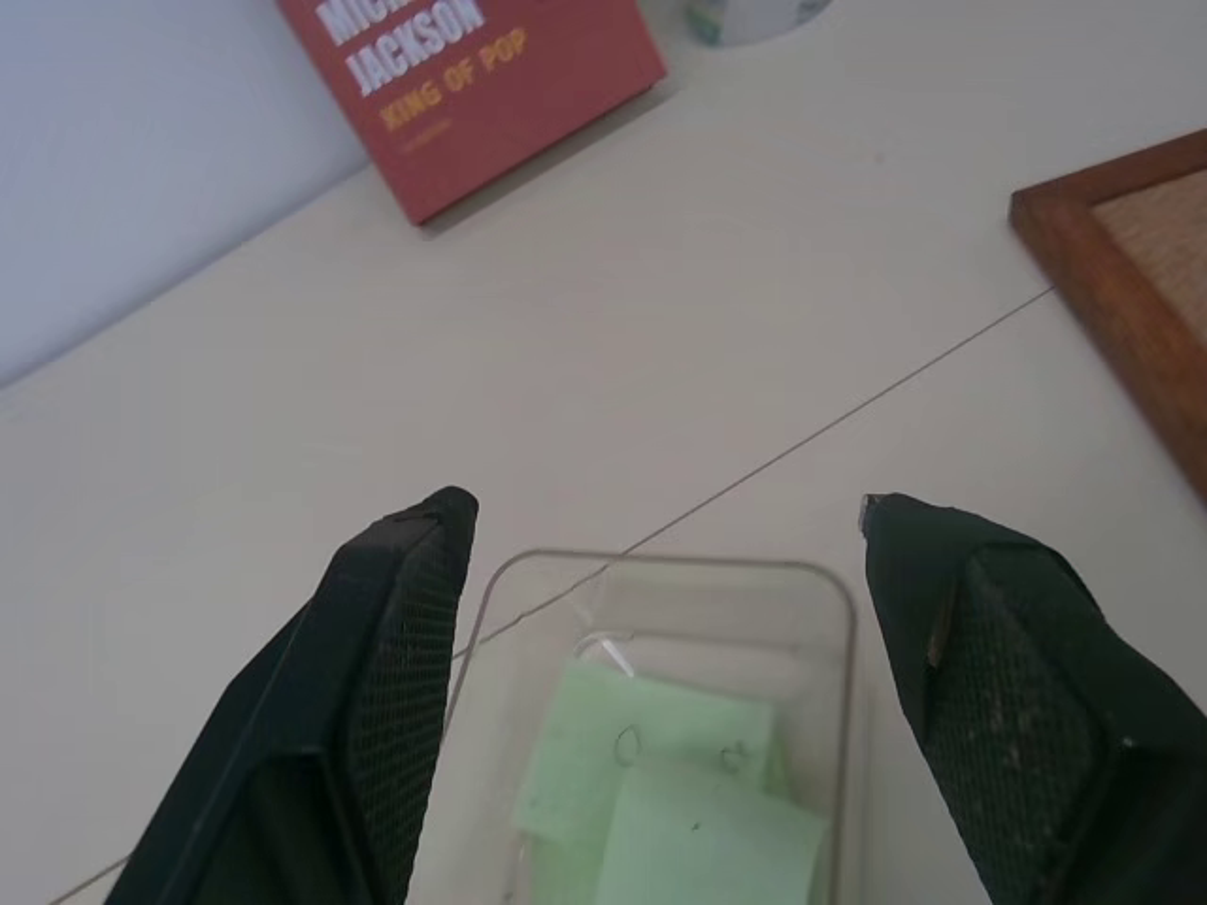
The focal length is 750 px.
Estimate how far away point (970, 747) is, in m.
0.074
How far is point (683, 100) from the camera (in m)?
0.414
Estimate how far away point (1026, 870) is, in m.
0.066
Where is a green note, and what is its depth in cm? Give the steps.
Position in the image: (698, 838)
Opposite edges: (610, 833), (823, 833)
Apparent span = 823 - 610 = 213 px
Real span ~ 5.4 cm
Distance from the camera = focal length * real span / apparent span = 750 * 5.4 / 213 = 19.0 cm
